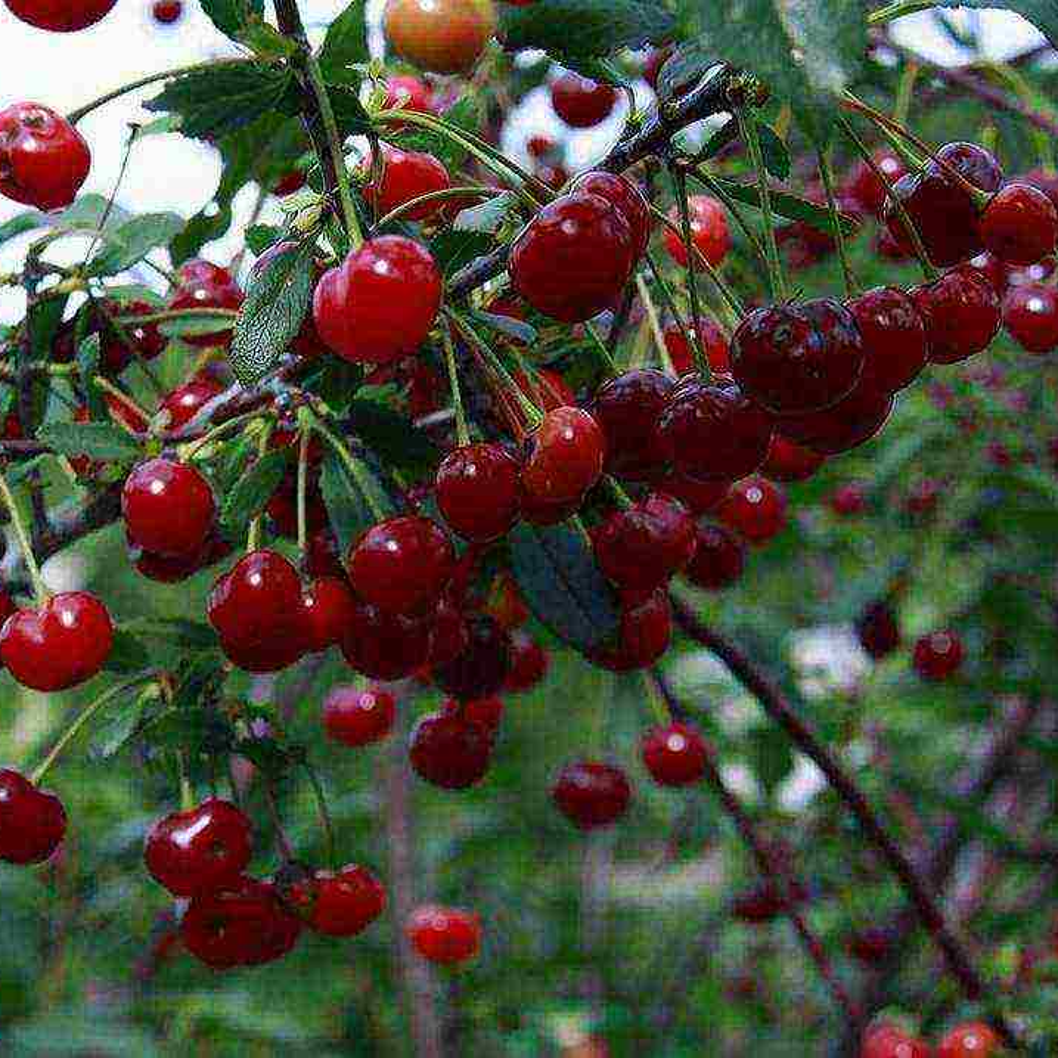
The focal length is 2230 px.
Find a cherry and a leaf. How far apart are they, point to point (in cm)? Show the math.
Cherry: pixel (574, 257), depth ~ 33.7 cm
Leaf: pixel (272, 312), depth ~ 35.7 cm
Gap across the image ~ 4.8 cm
Depth gap = 35.7 - 33.7 = 2.0 cm
Distance = sqrt(gap across the image**2 + depth gap**2) = sqrt(4.8**2 + 2.0**2) = 5.2 cm
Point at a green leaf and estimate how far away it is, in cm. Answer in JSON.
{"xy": [564, 583], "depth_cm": 40.6}
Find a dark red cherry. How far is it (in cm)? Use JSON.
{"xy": [34, 157], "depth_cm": 37.7}
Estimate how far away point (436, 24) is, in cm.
34.8
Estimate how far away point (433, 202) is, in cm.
39.2
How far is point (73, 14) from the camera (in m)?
0.334
